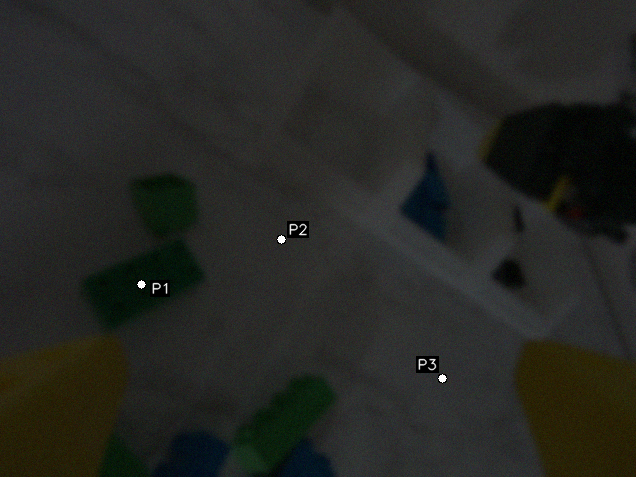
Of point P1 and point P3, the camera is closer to point P1.
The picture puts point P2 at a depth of 0.32 m.
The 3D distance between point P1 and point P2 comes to 0.12 m.
